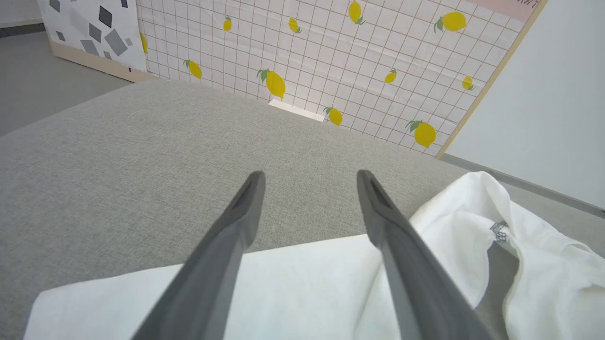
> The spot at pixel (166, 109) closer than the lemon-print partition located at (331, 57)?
yep
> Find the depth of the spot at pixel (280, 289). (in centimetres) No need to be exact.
about 16 cm
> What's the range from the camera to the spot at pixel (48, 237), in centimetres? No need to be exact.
about 16 cm
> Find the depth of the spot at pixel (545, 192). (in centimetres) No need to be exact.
about 104 cm
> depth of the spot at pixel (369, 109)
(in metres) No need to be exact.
about 0.86 m
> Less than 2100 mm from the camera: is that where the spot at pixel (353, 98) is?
yep
